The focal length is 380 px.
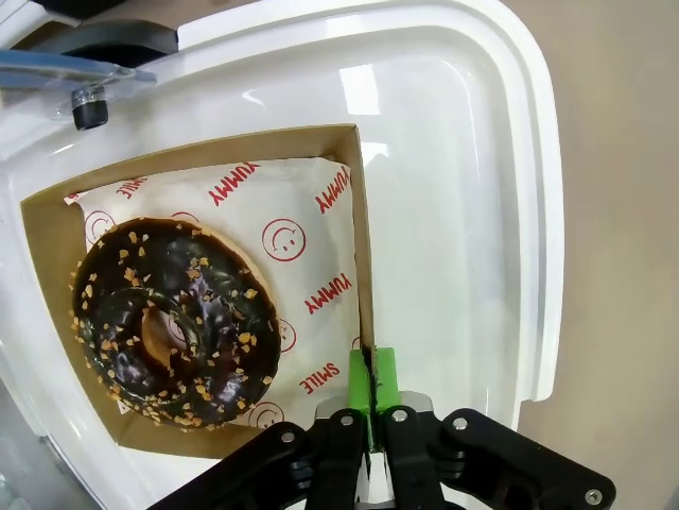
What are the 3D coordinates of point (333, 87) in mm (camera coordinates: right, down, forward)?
(-2, -63, 130)

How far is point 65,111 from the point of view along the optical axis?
0.114 meters

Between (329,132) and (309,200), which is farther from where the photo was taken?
(309,200)

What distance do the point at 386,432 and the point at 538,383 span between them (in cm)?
9.4

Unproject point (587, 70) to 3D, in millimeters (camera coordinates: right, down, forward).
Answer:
(112, -85, 132)

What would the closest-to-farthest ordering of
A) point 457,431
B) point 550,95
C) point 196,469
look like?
point 457,431 < point 550,95 < point 196,469

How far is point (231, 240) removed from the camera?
14.9cm

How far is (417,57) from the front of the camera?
125mm

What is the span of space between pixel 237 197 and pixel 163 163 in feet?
0.104

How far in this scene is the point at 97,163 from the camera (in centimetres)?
14.1

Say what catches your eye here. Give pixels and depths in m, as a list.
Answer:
- brown cardboard tray (358, 228): 0.142 m
- chocolate donut (174, 318): 0.131 m

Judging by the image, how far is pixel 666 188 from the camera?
5.81 inches

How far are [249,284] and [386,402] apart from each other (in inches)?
2.42

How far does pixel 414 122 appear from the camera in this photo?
0.136 meters

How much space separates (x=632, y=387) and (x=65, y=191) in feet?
1.090

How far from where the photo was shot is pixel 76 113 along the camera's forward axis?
3.71 inches

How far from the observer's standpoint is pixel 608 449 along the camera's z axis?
20.6cm
